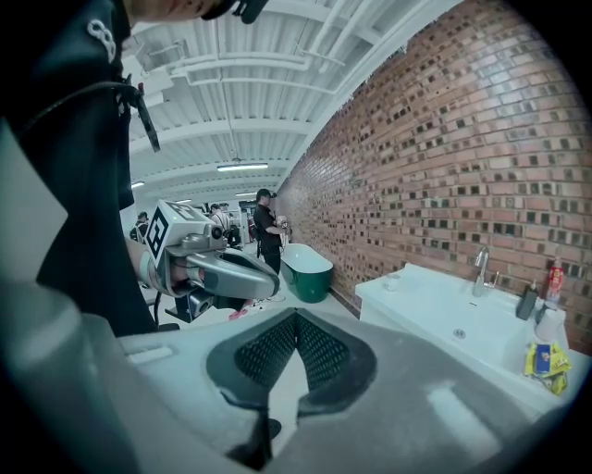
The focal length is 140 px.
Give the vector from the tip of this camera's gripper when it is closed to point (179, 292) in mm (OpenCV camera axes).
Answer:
(-142, 14, 34)

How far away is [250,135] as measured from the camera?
240.5 cm

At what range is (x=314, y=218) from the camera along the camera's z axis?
8.005 feet

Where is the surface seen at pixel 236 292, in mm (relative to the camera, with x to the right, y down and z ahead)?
(-65, 57, 137)

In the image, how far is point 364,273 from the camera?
1326 mm

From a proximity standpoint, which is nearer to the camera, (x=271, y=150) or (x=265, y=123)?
(x=265, y=123)

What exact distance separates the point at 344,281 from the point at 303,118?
275.5 centimetres

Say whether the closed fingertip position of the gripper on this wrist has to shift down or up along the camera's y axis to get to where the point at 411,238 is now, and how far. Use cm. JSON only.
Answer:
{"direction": "up", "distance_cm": 5.7}

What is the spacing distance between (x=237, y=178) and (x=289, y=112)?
12.269ft

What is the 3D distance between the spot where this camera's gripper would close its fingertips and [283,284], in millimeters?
2446

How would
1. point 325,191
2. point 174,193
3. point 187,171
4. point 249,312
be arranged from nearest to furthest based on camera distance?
1. point 249,312
2. point 325,191
3. point 187,171
4. point 174,193

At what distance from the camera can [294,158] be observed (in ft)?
10.224

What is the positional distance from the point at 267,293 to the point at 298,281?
5.873 ft

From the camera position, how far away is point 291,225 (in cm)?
392.1

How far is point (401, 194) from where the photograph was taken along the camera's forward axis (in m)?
0.841

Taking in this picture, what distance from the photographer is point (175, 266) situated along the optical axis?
13.9 centimetres

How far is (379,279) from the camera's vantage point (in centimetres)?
75.8

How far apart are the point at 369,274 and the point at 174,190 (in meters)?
6.457

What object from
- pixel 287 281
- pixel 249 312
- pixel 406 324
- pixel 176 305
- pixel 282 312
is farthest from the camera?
pixel 287 281

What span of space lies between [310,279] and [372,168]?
4.654ft

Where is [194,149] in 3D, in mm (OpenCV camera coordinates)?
(-2302, -2015, 2414)

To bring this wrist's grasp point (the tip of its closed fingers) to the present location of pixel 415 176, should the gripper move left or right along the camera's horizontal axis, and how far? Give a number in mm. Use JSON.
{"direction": "right", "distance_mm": 785}

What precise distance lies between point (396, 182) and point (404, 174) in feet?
0.302

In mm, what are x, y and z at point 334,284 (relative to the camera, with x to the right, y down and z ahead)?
(548, 672, 1964)

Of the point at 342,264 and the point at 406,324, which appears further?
the point at 342,264

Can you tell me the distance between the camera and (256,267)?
7.05 inches

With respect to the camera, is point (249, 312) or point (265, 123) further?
point (265, 123)
